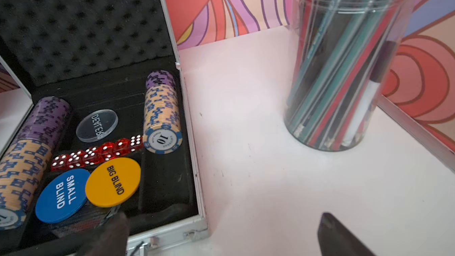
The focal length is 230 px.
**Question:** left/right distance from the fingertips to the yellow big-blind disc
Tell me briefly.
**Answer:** Around 10.7 cm to the left.

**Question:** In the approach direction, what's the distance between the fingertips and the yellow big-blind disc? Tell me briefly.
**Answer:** Roughly 10.1 cm ahead of the tips.

